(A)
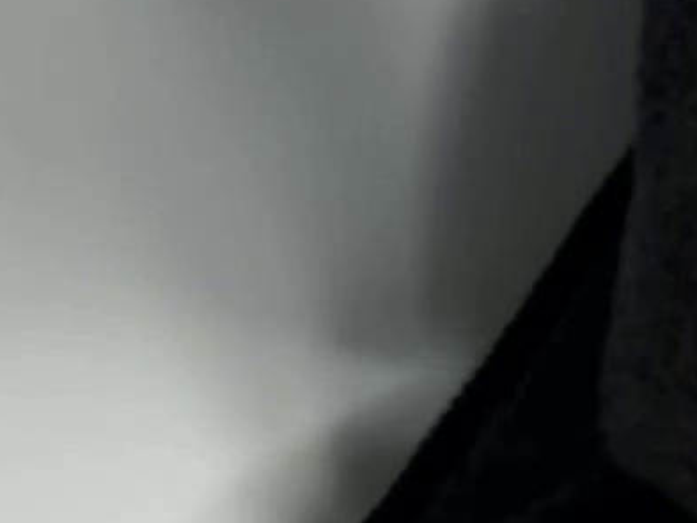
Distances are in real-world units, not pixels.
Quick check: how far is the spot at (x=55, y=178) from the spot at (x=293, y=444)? about 0.050 m
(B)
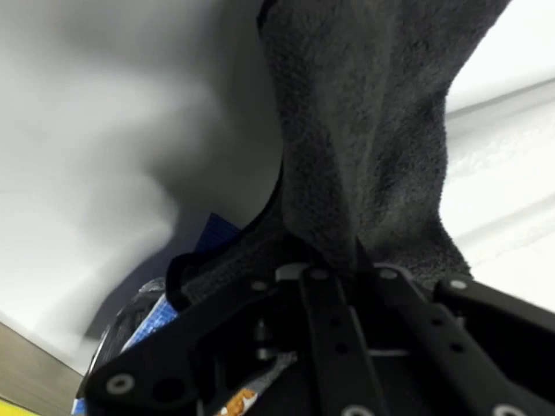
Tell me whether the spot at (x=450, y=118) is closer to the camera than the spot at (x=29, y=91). no
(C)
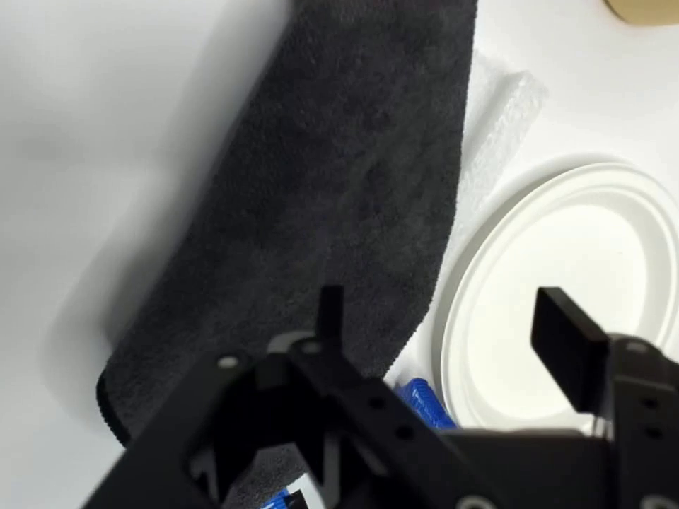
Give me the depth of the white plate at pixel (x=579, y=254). about 0.365 m
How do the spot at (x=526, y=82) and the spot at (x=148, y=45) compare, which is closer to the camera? the spot at (x=148, y=45)
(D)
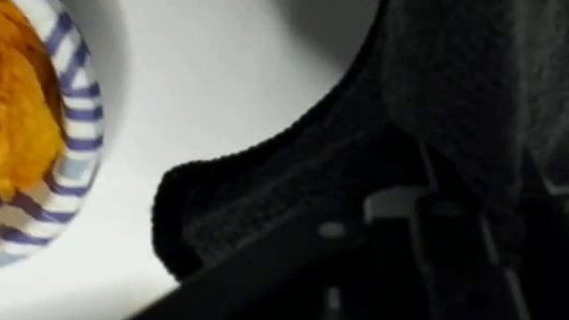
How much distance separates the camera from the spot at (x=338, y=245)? about 0.117 m
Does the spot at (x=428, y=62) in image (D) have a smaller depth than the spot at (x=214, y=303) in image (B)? no
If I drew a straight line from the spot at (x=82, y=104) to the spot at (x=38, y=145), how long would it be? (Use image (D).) about 0.033 m
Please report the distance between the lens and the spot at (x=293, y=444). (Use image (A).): about 0.190 m
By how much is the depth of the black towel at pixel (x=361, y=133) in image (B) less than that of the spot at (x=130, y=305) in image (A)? 0.049 m
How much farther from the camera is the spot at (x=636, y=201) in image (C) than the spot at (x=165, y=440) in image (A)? 0.166 m
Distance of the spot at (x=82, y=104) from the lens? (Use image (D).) about 0.267 m
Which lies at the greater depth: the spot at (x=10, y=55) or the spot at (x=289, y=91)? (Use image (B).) the spot at (x=10, y=55)
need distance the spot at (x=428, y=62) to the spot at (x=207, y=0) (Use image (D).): about 0.158 m
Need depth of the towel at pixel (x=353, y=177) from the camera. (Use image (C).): about 0.263 m
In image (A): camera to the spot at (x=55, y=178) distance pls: about 0.187 m
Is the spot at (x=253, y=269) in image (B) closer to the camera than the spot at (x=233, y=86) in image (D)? yes
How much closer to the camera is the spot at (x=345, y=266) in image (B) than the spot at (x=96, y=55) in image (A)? 0.041 m
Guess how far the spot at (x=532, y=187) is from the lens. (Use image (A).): about 0.186 m
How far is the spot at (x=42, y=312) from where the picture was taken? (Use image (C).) about 0.242 m
